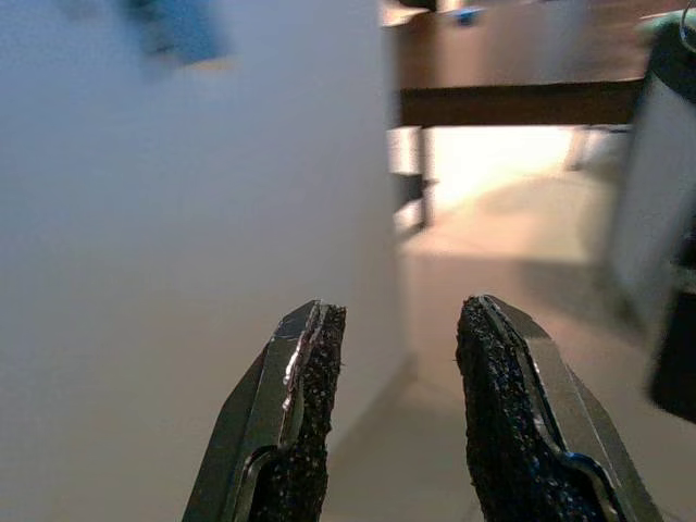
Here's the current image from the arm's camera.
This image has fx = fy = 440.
Operator: does the spot at (234, 90) sit closer to the lens than the spot at (469, 58) does
Robot: yes
Operator: Is the spot at (598, 46) nearer to the point the photo was taken from than the spot at (520, 374)?
Robot: no
Operator: is the spot at (300, 462) further away than 10 centimetres from cam
Robot: no
Operator: Distance from camera to the spot at (594, 491): does it exceed 3.9 centimetres?
Robot: yes
